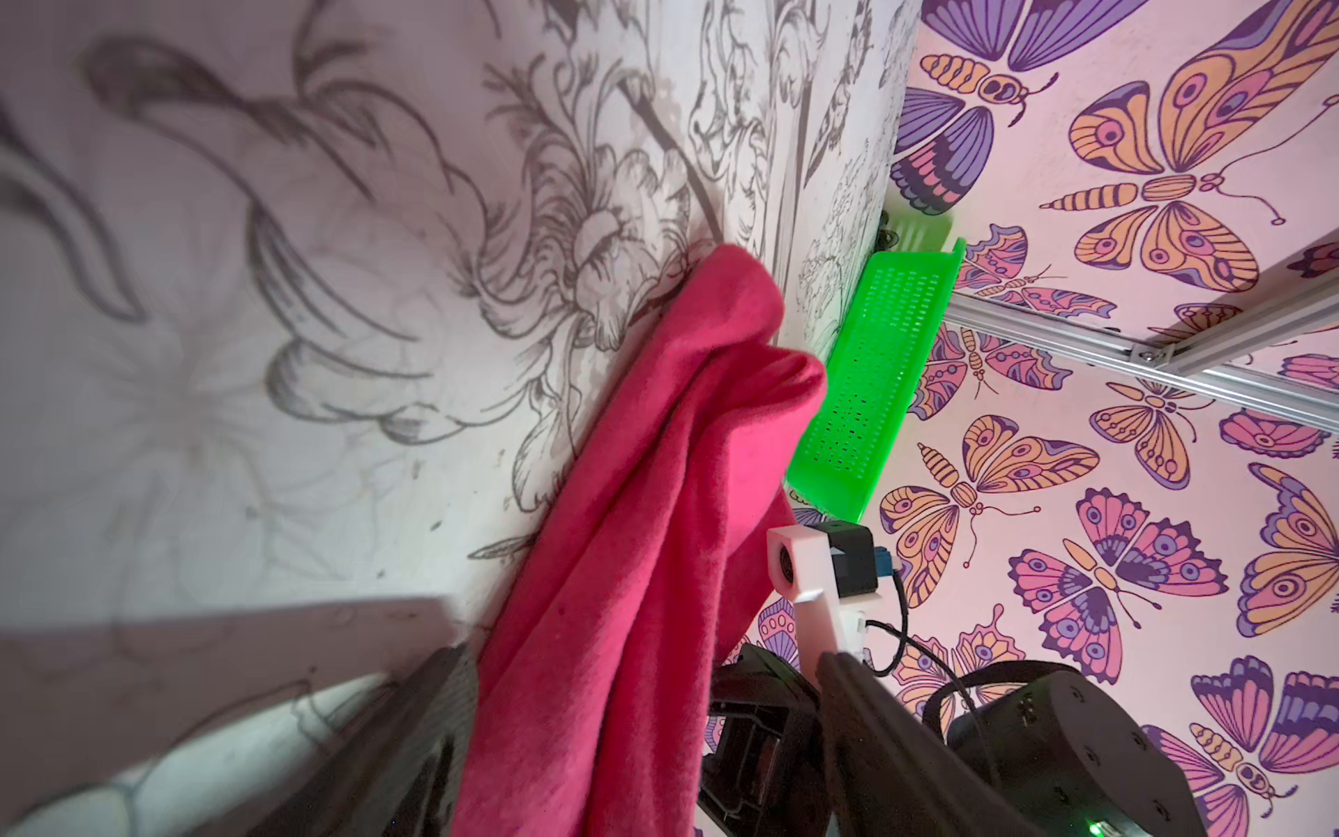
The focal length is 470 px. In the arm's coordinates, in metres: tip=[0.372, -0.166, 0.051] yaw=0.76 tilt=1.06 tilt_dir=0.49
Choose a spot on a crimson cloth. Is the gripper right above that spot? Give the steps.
Crimson cloth: pixel (639, 543)
Spot straight below the gripper: (573, 625)
Gap right in the picture ≈ 0.022 m
Gap up in the picture ≈ 0.004 m
Picture right, in the arm's axes = (cos(yaw), sin(yaw)) = (cos(0.76), sin(0.76)) = (0.725, 0.689)
Picture up, in the arm's axes = (-sin(yaw), cos(yaw)) = (-0.689, 0.725)
Move = gap right × picture right + gap up × picture up = 0.022 × (0.725, 0.689) + 0.004 × (-0.689, 0.725) = (0.013, 0.018) m
Target = tip + move = (0.372, -0.166) + (0.013, 0.018) = (0.385, -0.148) m
Distance to move = √(0.013² + 0.018²) = 0.022 m
Lined up (within 0.02 m)? 0.022 ≥ 0.02, so no
